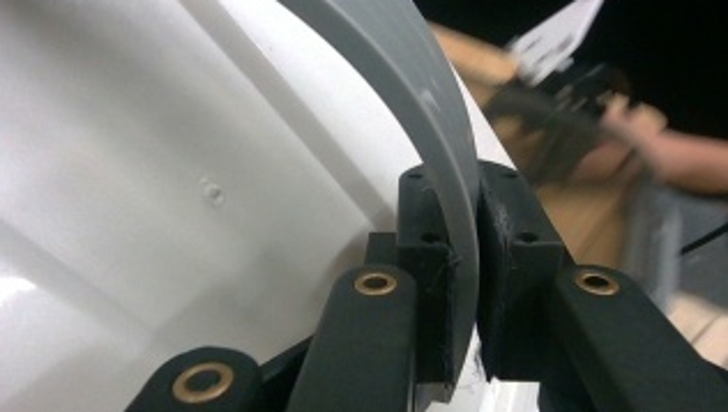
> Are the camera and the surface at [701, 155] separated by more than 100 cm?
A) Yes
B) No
B
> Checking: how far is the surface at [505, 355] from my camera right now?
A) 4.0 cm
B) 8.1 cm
B
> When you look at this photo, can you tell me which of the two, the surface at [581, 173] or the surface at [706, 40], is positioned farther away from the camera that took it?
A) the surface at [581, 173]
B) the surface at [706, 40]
B
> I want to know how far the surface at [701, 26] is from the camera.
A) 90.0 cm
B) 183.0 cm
A
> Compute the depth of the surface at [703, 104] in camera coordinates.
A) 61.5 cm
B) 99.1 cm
B
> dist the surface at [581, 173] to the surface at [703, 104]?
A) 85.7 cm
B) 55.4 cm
A
